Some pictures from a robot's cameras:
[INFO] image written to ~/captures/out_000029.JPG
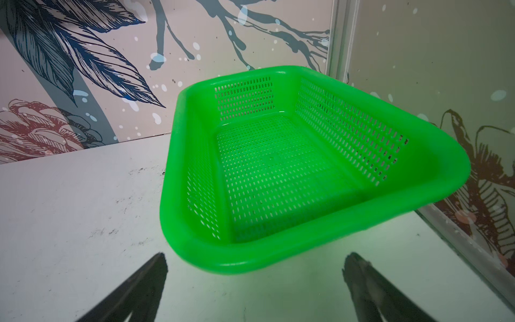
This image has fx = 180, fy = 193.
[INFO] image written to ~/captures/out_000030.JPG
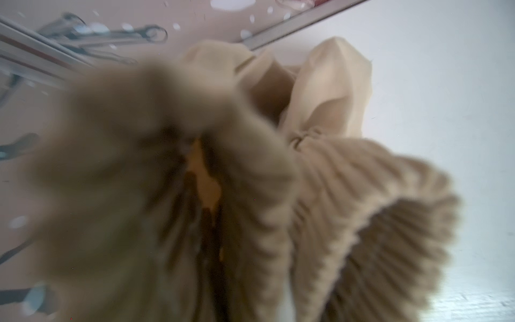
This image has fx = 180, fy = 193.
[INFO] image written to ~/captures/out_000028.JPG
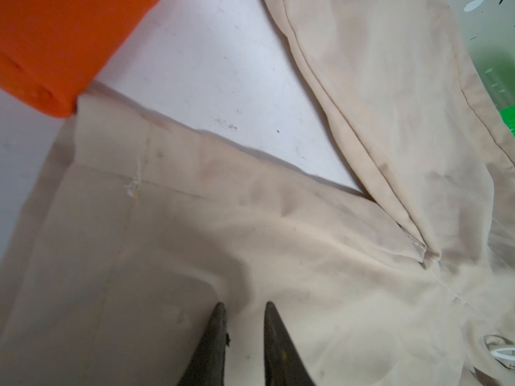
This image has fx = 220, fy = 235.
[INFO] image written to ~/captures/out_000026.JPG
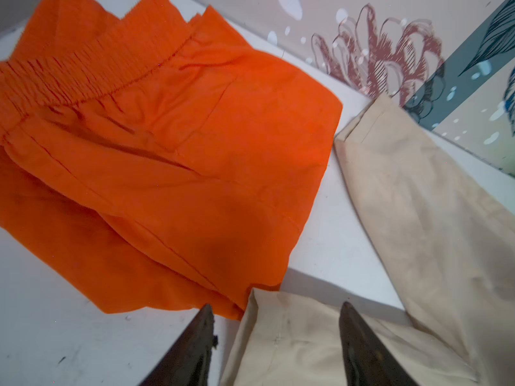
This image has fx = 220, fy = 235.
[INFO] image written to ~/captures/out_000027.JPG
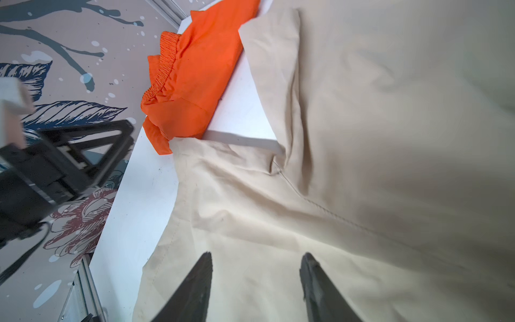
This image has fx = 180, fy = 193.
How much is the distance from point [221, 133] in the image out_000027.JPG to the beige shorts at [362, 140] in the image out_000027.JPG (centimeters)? 20.5 cm
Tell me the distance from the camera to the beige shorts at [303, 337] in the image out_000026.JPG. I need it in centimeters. 15.6 cm
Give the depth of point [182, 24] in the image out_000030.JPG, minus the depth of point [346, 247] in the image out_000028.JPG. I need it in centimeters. 14.5 cm
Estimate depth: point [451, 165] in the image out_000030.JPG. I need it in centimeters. 22.2 cm
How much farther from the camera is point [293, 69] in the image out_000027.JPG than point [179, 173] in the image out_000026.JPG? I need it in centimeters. 5.0 cm
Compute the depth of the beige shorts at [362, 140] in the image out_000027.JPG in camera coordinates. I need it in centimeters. 16.8 cm
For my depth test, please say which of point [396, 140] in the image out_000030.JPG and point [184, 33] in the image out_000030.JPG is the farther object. point [184, 33] in the image out_000030.JPG
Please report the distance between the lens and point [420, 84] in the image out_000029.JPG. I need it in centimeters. 26.2 cm
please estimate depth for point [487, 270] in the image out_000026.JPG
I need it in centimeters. 26.2 cm
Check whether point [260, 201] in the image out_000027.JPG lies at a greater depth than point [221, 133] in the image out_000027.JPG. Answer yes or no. no
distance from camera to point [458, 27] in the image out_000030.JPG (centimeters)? 22.9 cm
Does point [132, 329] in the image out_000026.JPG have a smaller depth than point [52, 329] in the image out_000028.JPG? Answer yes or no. no
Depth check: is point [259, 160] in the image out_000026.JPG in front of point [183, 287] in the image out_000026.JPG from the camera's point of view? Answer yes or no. no
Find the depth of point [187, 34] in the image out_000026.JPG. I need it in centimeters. 23.8 cm
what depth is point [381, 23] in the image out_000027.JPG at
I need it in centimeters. 18.7 cm
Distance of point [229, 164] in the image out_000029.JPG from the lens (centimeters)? 31.7 cm
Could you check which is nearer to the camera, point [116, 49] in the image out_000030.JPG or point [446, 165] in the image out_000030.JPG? point [446, 165] in the image out_000030.JPG
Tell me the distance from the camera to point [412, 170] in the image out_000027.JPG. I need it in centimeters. 14.2 cm
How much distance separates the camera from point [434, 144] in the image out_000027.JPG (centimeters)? 13.8 cm
